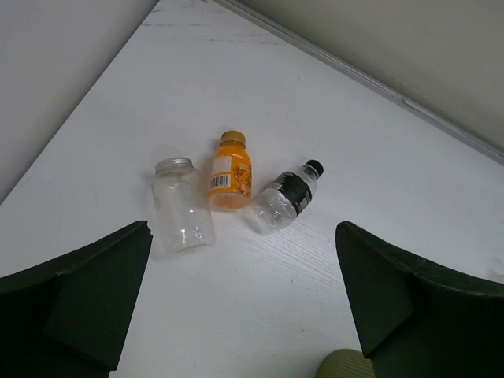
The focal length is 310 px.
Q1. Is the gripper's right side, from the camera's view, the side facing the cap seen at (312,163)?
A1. yes

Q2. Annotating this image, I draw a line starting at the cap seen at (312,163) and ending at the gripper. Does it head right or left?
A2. left

